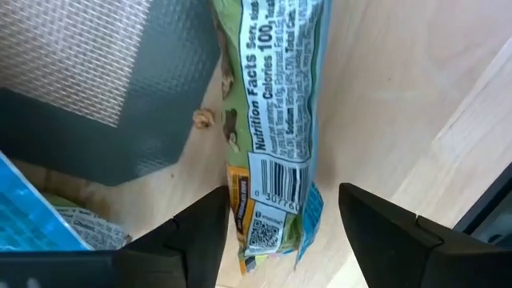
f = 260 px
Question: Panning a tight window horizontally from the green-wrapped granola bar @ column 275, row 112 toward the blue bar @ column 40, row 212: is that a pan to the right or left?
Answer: Left.

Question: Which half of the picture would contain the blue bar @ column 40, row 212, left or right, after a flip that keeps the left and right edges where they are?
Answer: Left.

